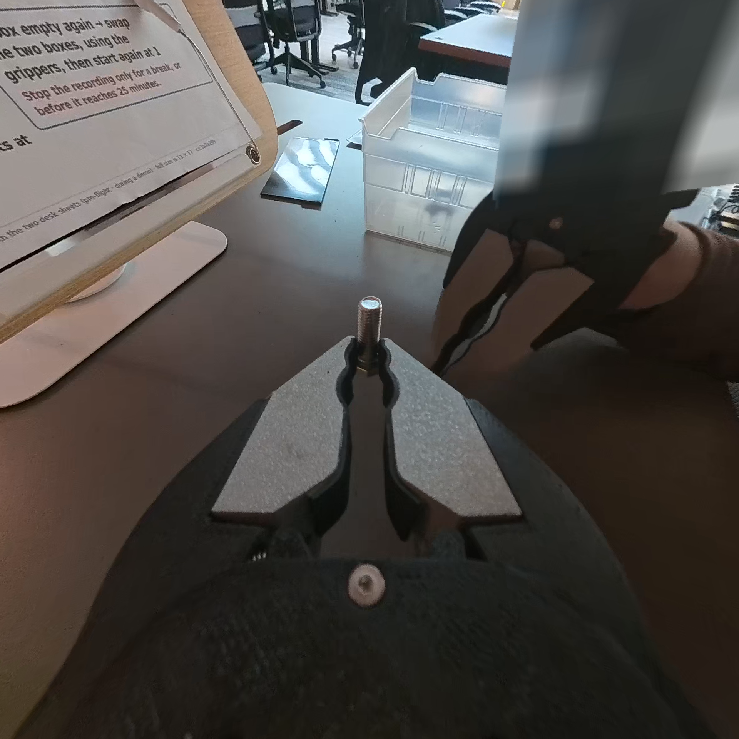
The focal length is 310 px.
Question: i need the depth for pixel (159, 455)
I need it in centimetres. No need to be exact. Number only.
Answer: 19

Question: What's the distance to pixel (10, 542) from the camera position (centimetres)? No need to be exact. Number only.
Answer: 15

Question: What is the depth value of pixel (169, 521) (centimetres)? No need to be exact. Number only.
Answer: 6

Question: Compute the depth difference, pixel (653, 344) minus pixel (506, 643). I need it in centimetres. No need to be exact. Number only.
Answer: 18

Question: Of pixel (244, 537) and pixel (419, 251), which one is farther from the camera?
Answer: pixel (419, 251)

